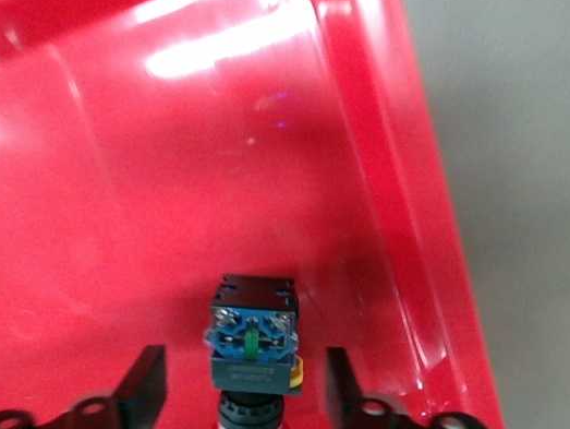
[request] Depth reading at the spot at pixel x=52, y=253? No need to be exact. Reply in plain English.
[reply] 19 cm from the camera.
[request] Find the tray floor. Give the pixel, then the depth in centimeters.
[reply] x=83, y=214, 18 cm
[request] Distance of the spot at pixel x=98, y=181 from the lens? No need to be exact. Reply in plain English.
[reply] Looks like 17 cm.
